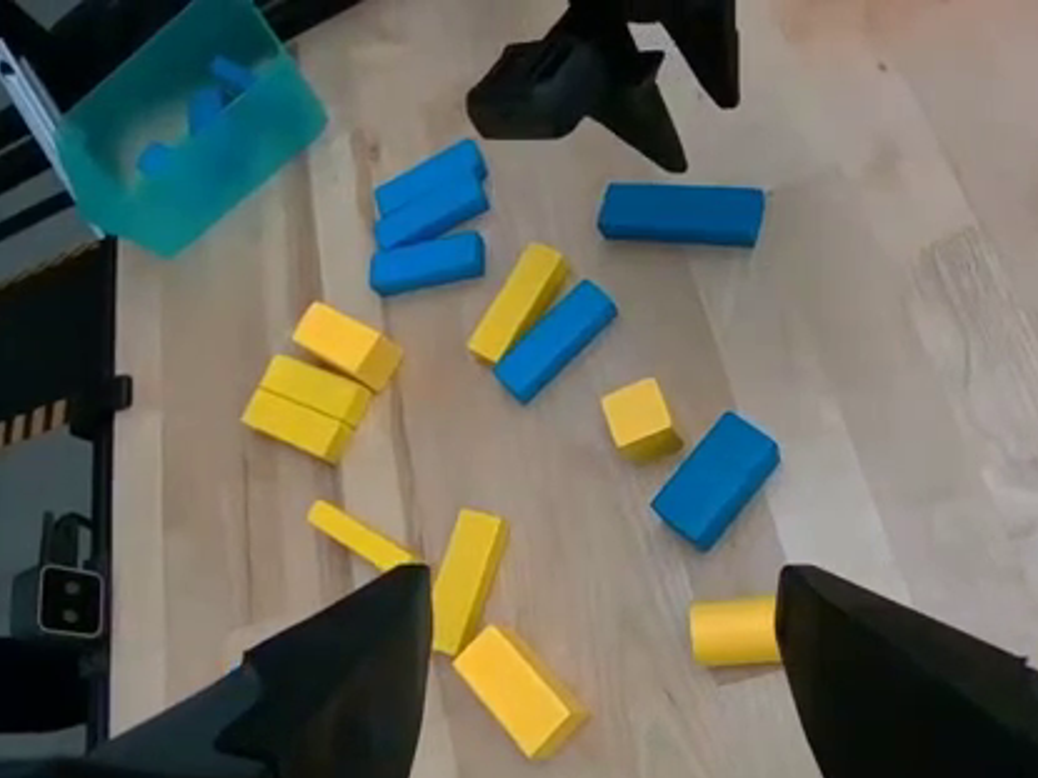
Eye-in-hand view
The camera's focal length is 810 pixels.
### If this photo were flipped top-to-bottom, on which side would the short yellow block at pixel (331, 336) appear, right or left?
Left

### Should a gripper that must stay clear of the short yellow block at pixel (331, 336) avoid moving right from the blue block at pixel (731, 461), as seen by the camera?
No

